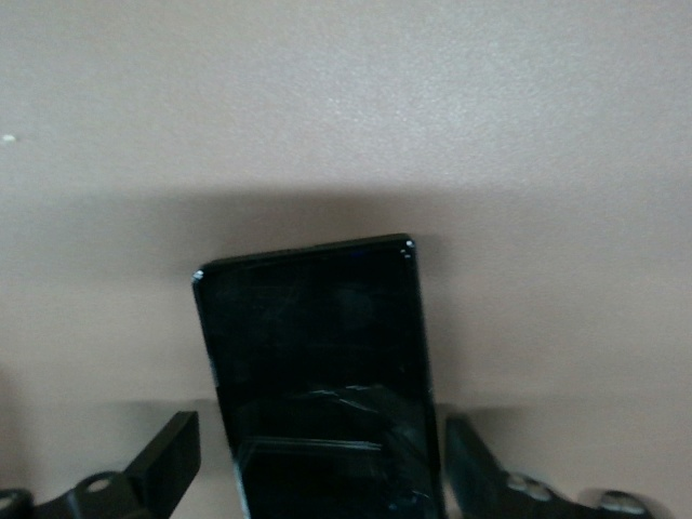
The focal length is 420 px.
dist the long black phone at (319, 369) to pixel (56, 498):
8 cm
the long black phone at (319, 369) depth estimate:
13 cm
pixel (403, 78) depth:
13 cm
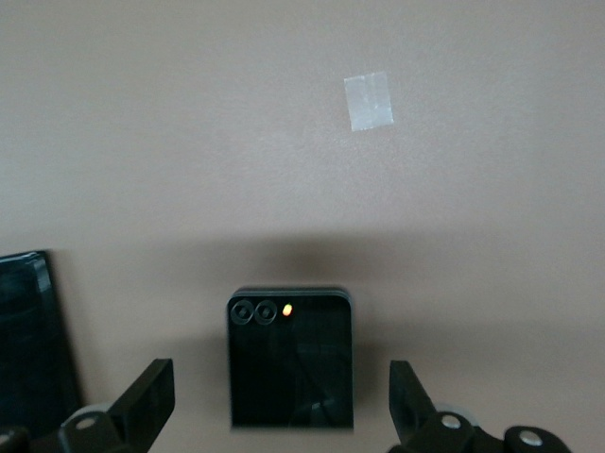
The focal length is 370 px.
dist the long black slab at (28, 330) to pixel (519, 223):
29 cm
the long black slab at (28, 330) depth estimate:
22 cm
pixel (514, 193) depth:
20 cm
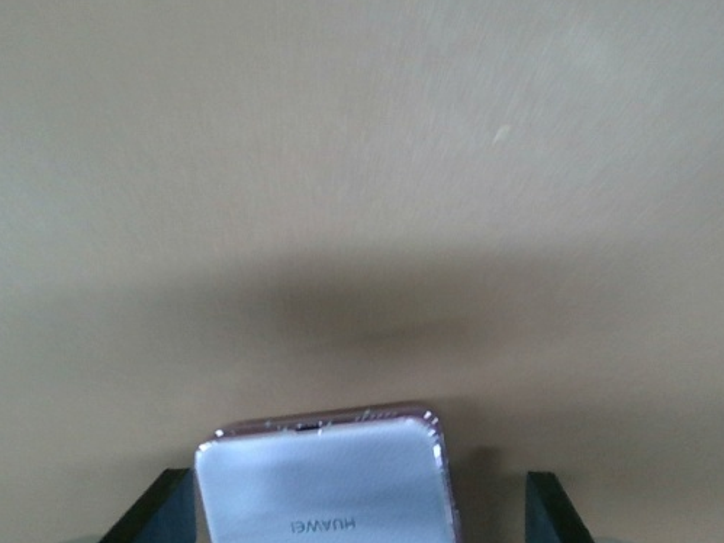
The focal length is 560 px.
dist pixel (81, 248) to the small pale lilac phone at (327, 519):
11 cm
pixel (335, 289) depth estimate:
17 cm
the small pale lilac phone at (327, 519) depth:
16 cm
